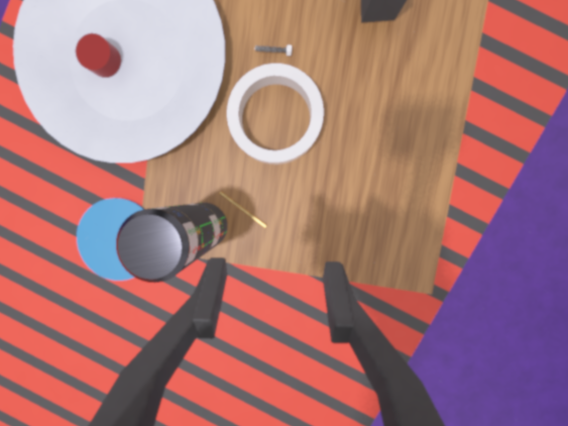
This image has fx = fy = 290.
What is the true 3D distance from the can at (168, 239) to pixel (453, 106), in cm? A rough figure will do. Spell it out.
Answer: thirty-two centimetres
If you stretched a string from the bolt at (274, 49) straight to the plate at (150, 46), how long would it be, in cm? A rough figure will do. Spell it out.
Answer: fourteen centimetres
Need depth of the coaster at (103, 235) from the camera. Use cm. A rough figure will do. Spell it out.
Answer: thirty-three centimetres
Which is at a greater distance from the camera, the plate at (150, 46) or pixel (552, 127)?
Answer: pixel (552, 127)
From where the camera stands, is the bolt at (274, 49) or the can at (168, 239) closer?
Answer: the can
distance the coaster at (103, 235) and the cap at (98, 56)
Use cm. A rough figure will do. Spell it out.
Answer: nineteen centimetres
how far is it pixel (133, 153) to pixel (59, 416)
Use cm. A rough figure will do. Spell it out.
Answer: thirty-four centimetres
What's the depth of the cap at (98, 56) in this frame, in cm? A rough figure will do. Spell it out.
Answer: twenty-nine centimetres
